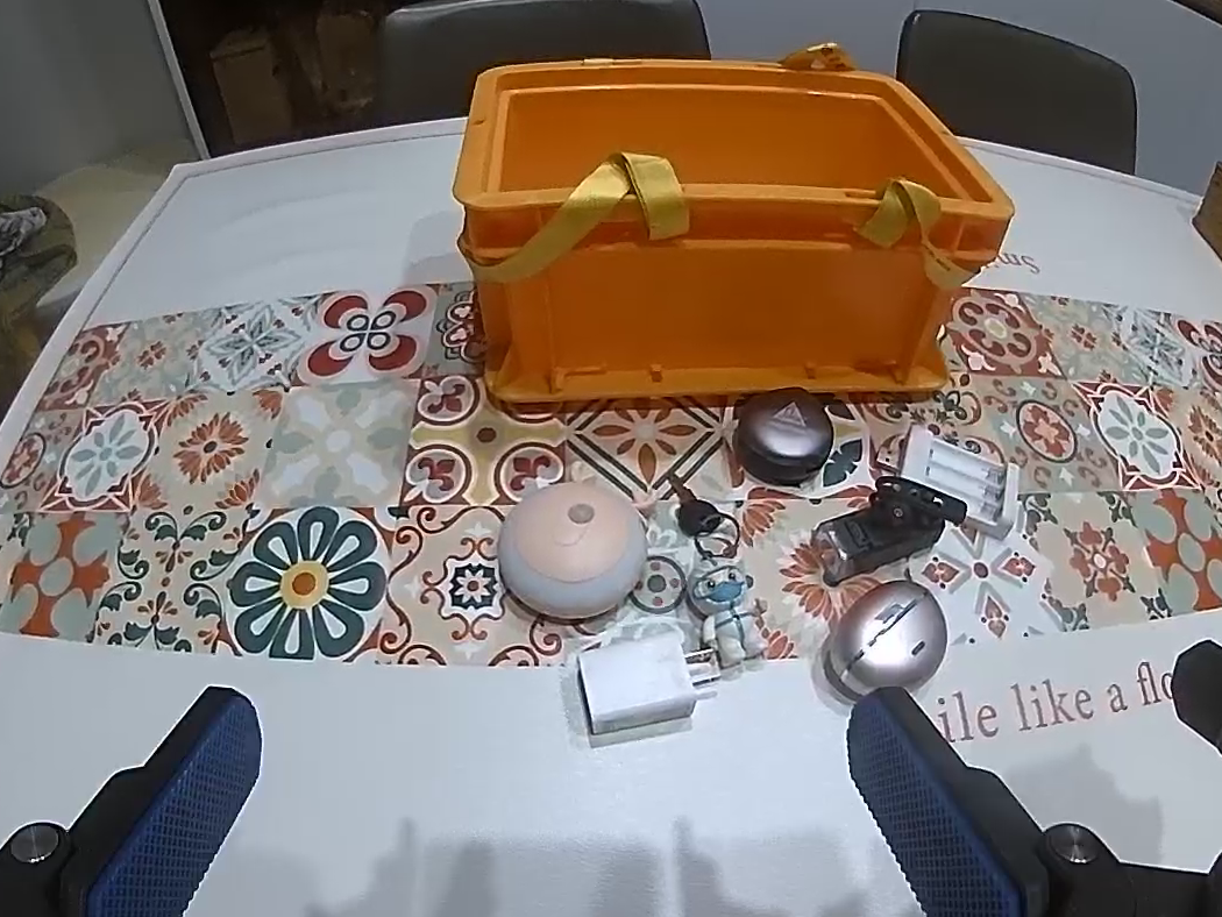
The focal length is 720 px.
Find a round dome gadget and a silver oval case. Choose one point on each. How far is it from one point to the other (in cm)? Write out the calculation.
Round dome gadget: at (572, 549), depth ~ 33.1 cm
Silver oval case: at (885, 640), depth ~ 29.5 cm
Gap across the image ~ 14.7 cm
Depth gap = 33.1 - 29.5 = 3.6 cm
Distance = sqrt(gap across the image**2 + depth gap**2) = sqrt(14.7**2 + 3.6**2) = 15.1 cm
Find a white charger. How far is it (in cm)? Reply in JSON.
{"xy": [633, 687], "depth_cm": 29.9}
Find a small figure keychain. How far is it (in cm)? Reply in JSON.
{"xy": [724, 613], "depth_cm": 32.3}
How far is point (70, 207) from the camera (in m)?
1.233
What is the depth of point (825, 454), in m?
0.372
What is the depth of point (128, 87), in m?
1.246
